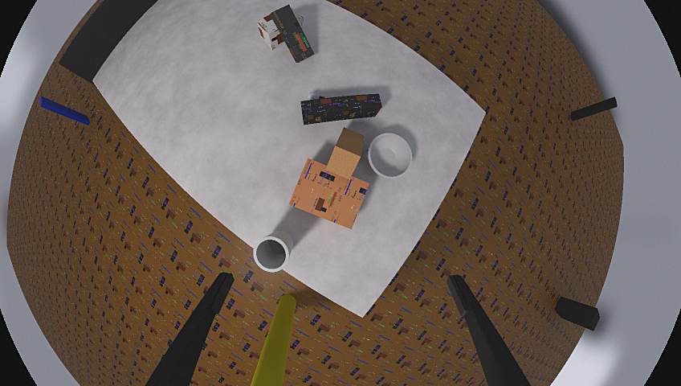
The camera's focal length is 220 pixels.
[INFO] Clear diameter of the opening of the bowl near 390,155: 82 millimetres
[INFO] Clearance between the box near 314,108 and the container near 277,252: 214 millimetres
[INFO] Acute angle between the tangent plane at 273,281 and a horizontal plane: 0 deg
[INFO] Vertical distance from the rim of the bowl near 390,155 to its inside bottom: 33 millimetres
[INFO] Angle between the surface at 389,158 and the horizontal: 0 deg
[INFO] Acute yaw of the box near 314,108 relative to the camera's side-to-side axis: 9 deg
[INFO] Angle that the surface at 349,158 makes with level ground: 40 deg
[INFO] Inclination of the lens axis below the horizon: 83 deg
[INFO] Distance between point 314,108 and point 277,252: 281 millimetres
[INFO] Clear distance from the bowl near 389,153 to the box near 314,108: 49 millimetres
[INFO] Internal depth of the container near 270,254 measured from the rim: 93 millimetres
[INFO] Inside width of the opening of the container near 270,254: 48 millimetres
